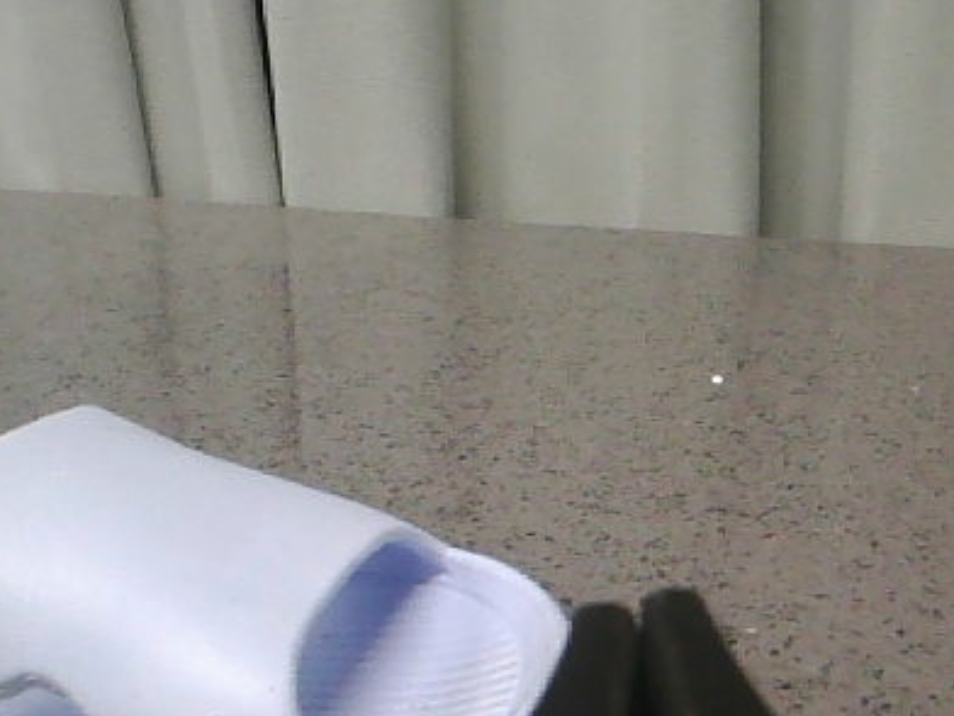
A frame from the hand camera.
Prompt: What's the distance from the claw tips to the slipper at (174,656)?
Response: Approximately 4.9 in

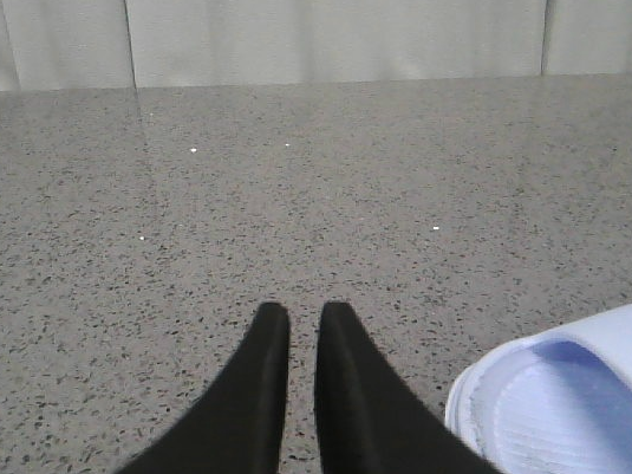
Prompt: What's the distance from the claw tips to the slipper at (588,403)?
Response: Approximately 4.8 in

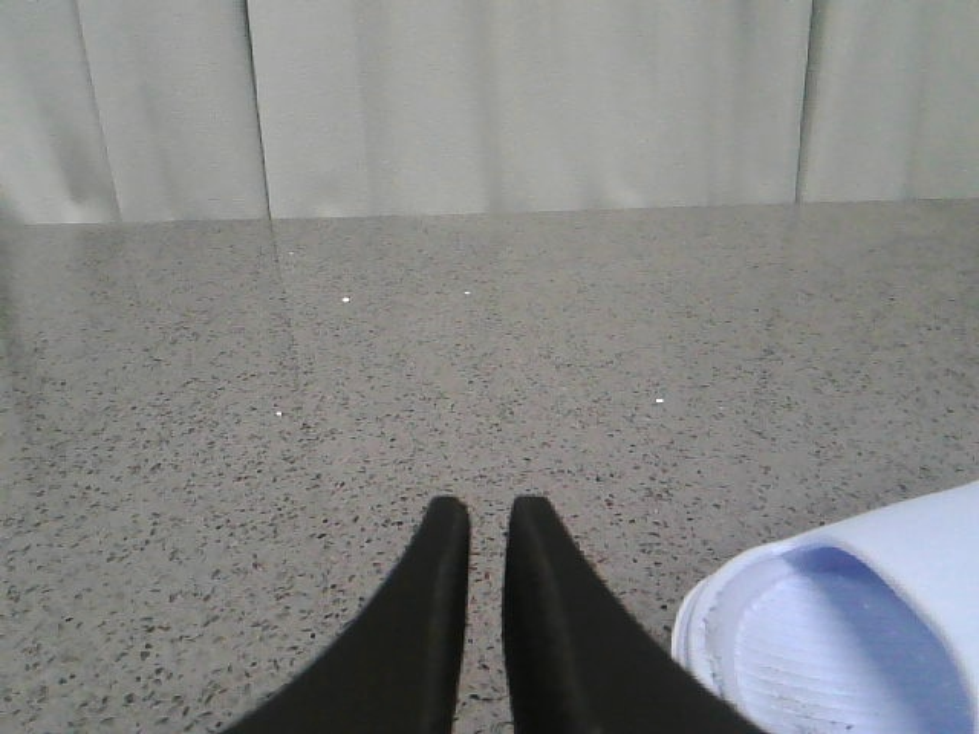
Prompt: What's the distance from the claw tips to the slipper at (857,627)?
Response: Approximately 4.8 in

